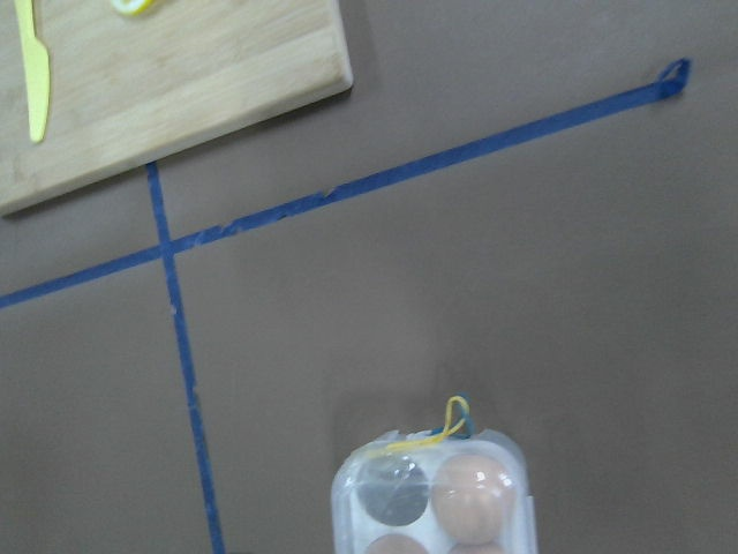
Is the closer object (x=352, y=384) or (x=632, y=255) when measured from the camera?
(x=632, y=255)

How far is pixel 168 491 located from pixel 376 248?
23.2 centimetres

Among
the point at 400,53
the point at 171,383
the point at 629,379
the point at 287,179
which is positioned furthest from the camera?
the point at 171,383

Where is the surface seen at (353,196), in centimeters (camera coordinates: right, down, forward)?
(-1.1, -5.1, 34.5)

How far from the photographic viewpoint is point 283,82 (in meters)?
0.34

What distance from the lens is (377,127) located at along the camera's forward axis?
1.121ft

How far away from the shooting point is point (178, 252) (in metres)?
0.39

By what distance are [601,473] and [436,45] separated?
0.884 feet

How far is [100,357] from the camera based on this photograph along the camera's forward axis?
1.330 ft

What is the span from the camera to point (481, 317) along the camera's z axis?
31.9 cm

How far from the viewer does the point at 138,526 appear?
0.39m

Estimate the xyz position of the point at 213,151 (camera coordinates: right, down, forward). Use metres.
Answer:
(-0.111, -0.087, 0.378)

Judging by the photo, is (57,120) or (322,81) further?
(57,120)

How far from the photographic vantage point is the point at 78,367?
0.41 m

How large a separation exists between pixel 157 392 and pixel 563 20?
363 millimetres

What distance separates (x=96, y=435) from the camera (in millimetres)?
405

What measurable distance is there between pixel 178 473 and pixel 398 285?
0.21 meters

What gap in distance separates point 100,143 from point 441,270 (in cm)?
26.7

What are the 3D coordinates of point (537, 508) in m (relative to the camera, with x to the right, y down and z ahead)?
(0.096, 0.133, 0.304)

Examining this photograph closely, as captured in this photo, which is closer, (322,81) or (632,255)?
(632,255)

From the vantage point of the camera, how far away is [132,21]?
385mm

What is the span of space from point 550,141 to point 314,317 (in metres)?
0.18

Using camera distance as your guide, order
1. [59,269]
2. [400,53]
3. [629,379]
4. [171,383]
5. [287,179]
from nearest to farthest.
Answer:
1. [629,379]
2. [400,53]
3. [287,179]
4. [171,383]
5. [59,269]
